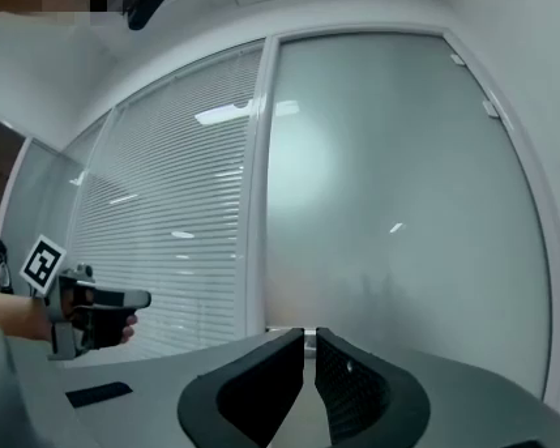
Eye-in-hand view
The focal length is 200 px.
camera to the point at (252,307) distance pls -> 469 mm.
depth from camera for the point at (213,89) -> 785 mm.
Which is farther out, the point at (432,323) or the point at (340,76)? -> The point at (340,76).
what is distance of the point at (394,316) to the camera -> 404 mm.
